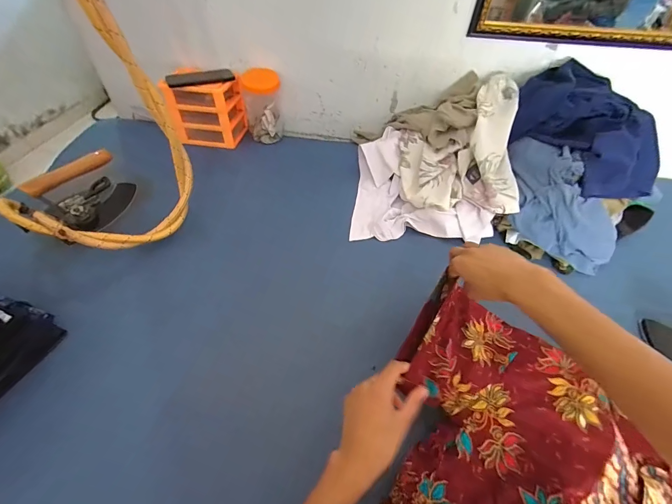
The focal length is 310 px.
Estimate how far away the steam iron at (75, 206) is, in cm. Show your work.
Opposite edges: (7, 198), (110, 153)
Physical size parallel to the image plane: about 24.5 cm
Size in pixels = sqrt((110 - 7)^2 + (198 - 153)^2) = 112 px
Depth = focal length * physical size / size in pixels = 310 * 24.5 / 112 = 67.8 cm
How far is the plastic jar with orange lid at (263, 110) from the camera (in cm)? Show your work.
Opposite edges: (256, 67), (271, 144)
Physical size parallel to the image plane: about 22.1 cm
Size in pixels = sqrt((271 - 256)^2 + (144 - 67)^2) = 78 px
Depth = focal length * physical size / size in pixels = 310 * 22.1 / 78 = 87.8 cm
